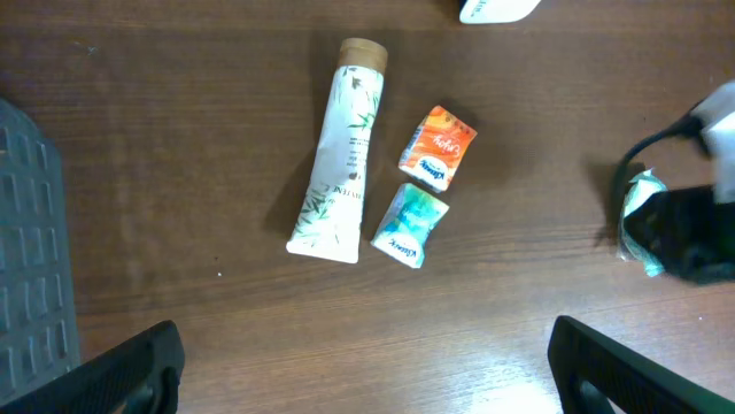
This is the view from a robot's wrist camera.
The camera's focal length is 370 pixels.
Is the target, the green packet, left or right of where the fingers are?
right

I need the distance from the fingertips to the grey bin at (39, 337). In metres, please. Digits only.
0.29

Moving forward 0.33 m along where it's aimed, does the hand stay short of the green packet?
No

